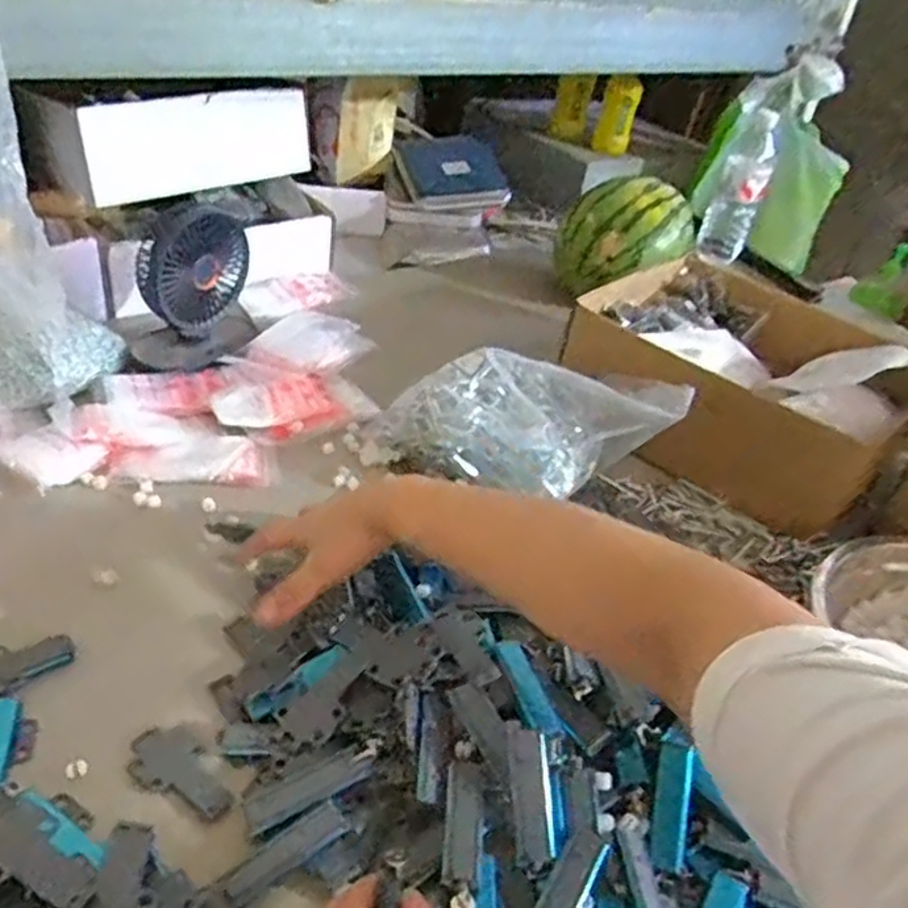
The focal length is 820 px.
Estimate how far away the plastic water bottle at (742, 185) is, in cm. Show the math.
Edge pixels: (766, 106), (717, 264)
True span ≈ 26.1 cm
Span in the image = √((766 − 717)² + (264 − 106)²) = 165 px
Depth = focal length × true span ÷ span in the image = 820 × 26.1 ÷ 165 = 129.7 cm
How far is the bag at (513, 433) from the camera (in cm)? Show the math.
Edge pixels: (372, 435), (692, 391)
True span ≈ 29.7 cm
Span in the image = √((692 − 372)² + (435 − 391)²) = 323 px
Depth = focal length × true span ÷ span in the image = 820 × 29.7 ÷ 323 = 75.4 cm
